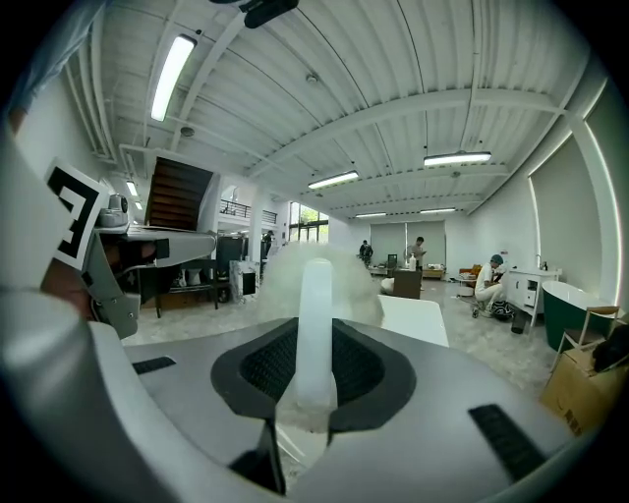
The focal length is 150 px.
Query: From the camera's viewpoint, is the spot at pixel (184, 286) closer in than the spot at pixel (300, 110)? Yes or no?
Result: No.
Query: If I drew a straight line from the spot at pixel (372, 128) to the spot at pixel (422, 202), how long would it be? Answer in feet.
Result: 12.0 ft.
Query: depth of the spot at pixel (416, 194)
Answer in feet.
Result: 12.9 ft.
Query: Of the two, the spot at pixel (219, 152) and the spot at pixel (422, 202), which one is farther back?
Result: The spot at pixel (422, 202).
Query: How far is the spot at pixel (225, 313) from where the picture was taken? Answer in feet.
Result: 6.9 ft.
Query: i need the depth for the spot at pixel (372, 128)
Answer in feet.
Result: 6.1 ft.
